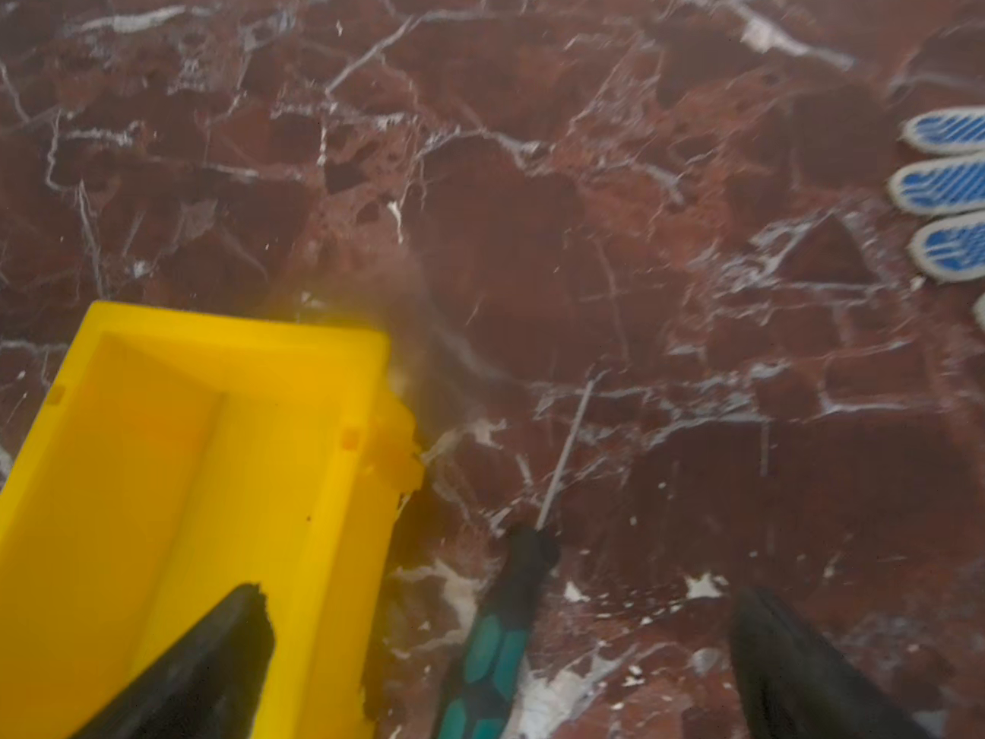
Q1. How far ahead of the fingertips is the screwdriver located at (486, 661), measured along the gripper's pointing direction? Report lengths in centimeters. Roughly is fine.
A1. 5 centimeters.

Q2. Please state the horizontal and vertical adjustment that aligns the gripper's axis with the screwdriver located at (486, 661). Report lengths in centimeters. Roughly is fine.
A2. 1 centimeter to the left, 9 centimeters down.

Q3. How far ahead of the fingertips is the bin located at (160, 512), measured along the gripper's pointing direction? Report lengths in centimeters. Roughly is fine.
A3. 10 centimeters.

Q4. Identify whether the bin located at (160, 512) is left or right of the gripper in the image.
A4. Left.

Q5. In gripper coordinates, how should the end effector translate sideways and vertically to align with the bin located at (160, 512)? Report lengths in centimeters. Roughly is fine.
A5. The gripper should go 15 centimeters left and 9 centimeters down.

